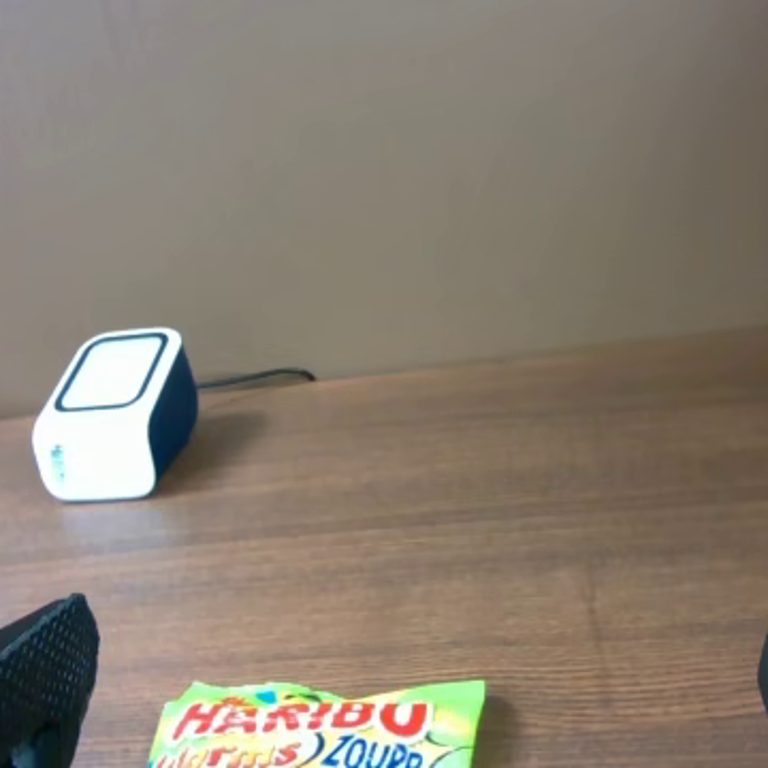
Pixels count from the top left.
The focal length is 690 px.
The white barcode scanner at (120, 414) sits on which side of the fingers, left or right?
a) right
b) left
b)
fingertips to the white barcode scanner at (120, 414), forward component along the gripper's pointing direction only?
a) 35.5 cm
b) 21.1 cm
a)
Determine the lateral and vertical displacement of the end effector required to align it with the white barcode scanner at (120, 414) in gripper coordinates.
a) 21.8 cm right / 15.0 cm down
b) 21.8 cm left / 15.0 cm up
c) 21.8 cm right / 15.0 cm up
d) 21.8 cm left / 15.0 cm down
d)
